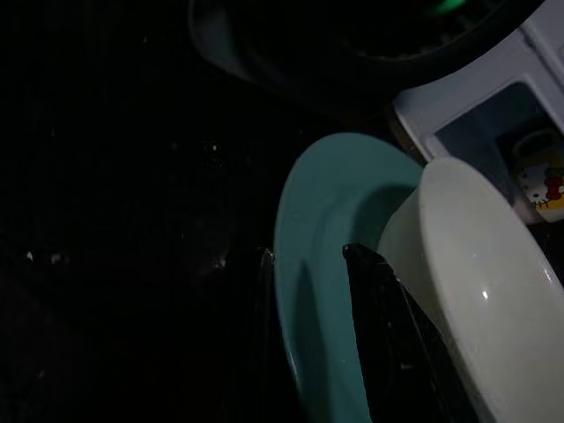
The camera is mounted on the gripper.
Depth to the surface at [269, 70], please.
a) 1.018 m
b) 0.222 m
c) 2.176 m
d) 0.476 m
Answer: b
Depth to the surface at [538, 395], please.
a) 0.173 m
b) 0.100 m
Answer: a
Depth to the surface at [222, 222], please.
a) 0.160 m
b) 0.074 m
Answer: a
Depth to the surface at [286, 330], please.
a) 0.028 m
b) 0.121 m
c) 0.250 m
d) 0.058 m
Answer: b
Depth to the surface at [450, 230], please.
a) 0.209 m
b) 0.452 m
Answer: a
